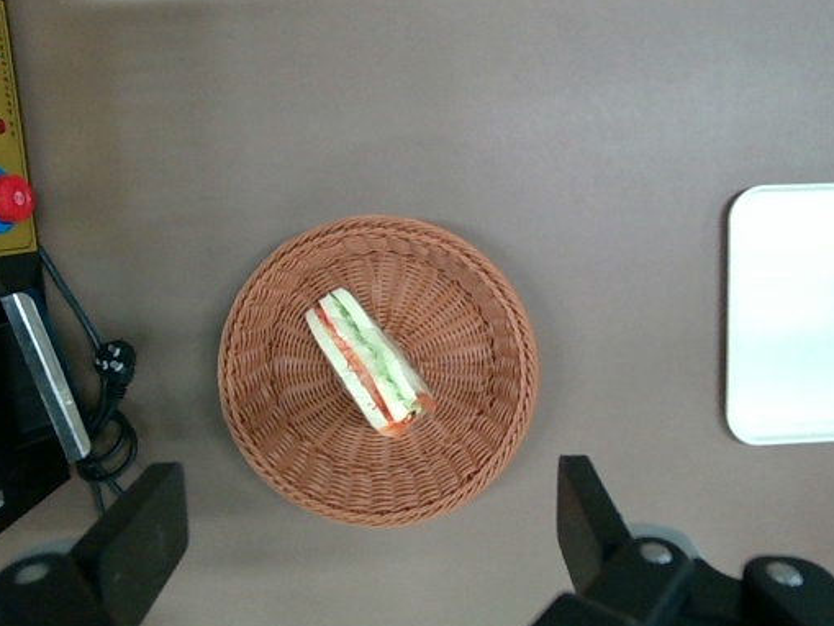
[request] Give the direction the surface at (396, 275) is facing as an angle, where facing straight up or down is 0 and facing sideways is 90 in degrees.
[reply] 6
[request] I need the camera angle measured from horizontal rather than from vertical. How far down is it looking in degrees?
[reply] 79
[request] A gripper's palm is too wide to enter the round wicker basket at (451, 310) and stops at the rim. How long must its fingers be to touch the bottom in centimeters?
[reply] 4.6
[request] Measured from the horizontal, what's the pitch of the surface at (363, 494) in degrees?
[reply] 43
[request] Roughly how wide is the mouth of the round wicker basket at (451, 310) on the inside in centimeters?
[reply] 27.5
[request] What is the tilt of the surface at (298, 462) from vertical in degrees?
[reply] 39
